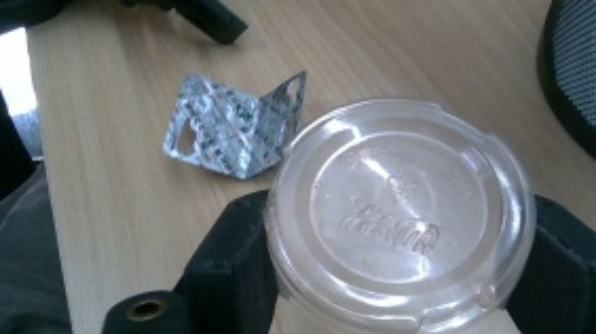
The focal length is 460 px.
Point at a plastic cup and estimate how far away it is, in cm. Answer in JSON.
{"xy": [400, 214], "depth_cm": 8.6}
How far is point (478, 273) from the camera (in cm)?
8.0
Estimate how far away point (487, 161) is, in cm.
9.1
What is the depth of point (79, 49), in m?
0.314
